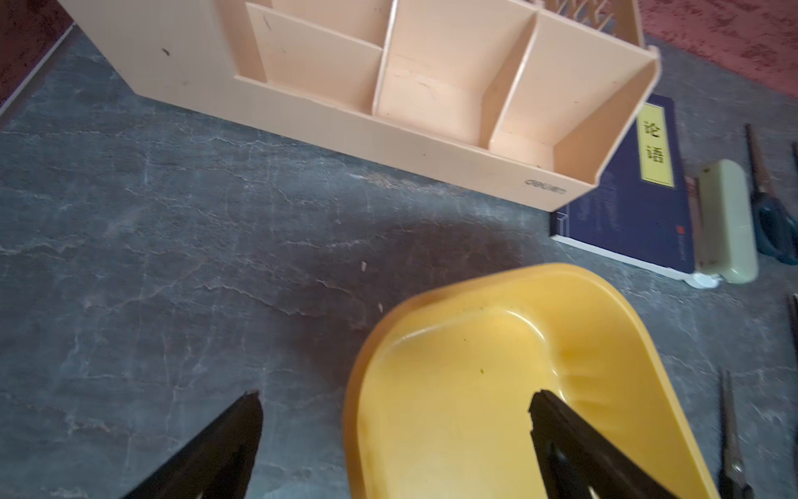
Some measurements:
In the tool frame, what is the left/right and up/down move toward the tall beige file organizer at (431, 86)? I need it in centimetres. Move 2.6 centimetres right and 9.4 centimetres up.
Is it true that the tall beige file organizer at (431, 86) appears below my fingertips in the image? No.
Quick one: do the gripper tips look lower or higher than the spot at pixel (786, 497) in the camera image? The gripper tips are higher in the camera image.
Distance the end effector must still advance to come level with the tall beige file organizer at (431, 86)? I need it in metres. About 0.177 metres.
